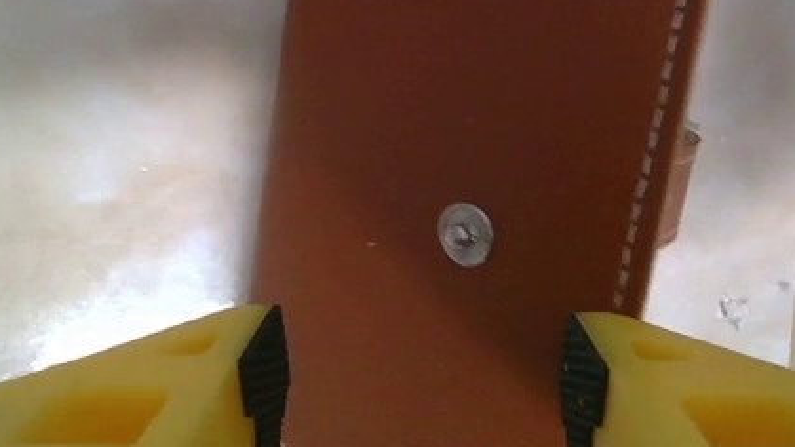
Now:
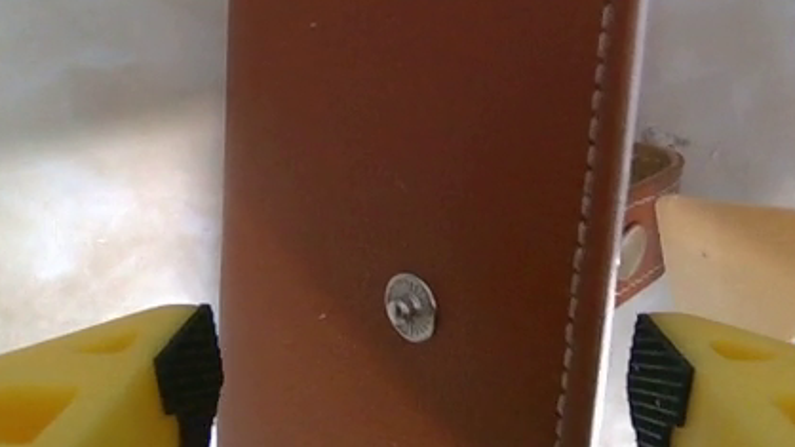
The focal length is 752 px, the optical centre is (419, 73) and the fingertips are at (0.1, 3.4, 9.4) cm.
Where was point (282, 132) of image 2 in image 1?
[349, 68]
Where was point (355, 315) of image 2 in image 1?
[406, 242]
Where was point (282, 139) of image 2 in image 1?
[348, 75]
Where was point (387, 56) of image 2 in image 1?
out of view
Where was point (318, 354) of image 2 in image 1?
[368, 280]
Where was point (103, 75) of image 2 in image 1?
[163, 7]
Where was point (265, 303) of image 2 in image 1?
[312, 232]
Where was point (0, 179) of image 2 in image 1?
[52, 100]
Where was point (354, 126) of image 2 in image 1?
[428, 63]
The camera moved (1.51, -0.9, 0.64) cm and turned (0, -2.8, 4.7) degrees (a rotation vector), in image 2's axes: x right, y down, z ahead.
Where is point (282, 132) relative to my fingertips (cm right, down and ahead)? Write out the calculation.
Match in image 1: (349, 68)
Lens distortion: small
Corrected for the turn = (349, 68) rotated by (0, 2.8, -4.7) degrees = (386, 72)
Shift in x = 386 - 282 = 104 px
Pixels from centre = 386 - 419 = -33 px
Depth = (focal length · move right - pixels from centre · move ahead) / shift = (752 · 1.51 - (-33) · 0.64) / 104 = (1135.52 - (-21.12)) / 104 = 1156.64 / 104 = 11.1 cm
Right of the camera = (x - centre x) · depth / focal length = (282 - 419) · 11.1 / 752 = -2.0 cm
Down from the camera = (y - centre y) · depth / focal length = (132 - 73) · 11.1 / 752 = 0.9 cm
Offset = (right, down, depth) - fingertips = (-2.0, 0.9, 11.1) - (0.1, 3.4, 9.4) = (-2.1, -2.5, 1.7) cm
Would the fingertips close on that exact spot? no
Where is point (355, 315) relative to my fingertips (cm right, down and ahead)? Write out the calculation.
Match in image 1: (406, 242)
Lens distortion: small
Corrected for the turn = (406, 242) rotated by (0, 2.8, -4.7) degrees = (457, 241)
Shift in x = 457 - 355 = 102 px
Pixels from centre = 457 - 419 = 38 px
Depth = (focal length · move right - pixels from centre · move ahead) / shift = (752 · 1.51 - 38 · 0.64) / 102 = (1135.52 - 24.32) / 102 = 1111.2 / 102 = 10.9 cm
Right of the camera = (x - centre x) · depth / focal length = (355 - 419) · 10.9 / 752 = -0.9 cm
Down from the camera = (y - centre y) · depth / focal length = (315 - 73) · 10.9 / 752 = 3.5 cm
Offset = (right, down, depth) - fingertips = (-0.9, 3.5, 10.9) - (0.1, 3.4, 9.4) = (-1.0, 0.1, 1.5) cm
Would the fingertips close on that exact spot? maybe
